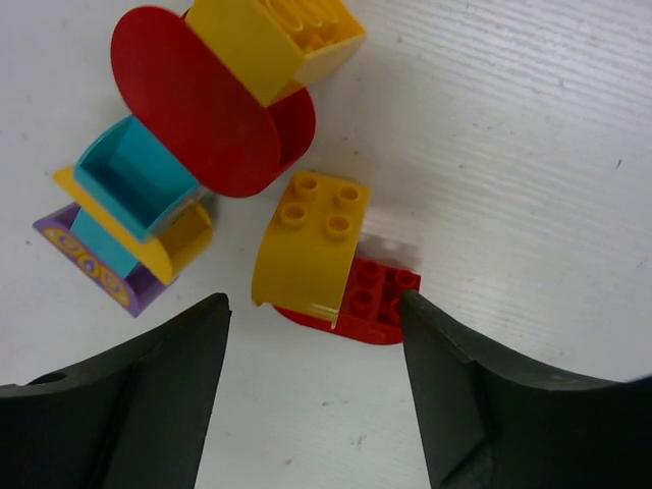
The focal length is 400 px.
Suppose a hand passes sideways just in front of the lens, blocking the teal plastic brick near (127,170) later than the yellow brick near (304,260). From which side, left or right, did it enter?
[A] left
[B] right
[B] right
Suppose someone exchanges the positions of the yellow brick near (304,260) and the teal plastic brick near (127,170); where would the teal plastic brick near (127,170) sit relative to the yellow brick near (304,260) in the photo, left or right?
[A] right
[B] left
[A] right
